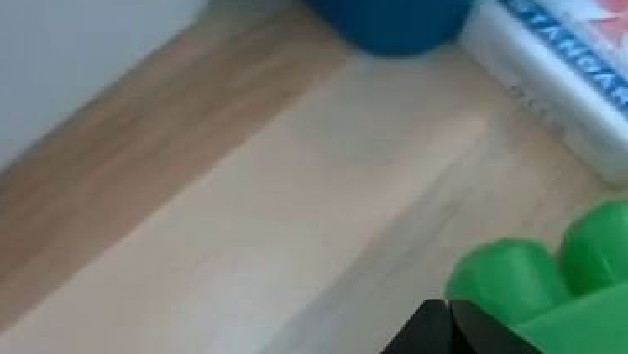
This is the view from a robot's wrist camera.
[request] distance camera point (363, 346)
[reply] Approx. 0.131 m.
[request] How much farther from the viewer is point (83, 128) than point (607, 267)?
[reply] Approx. 0.048 m.
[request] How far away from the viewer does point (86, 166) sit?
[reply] Approx. 0.154 m.
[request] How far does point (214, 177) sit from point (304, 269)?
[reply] Approx. 0.036 m.
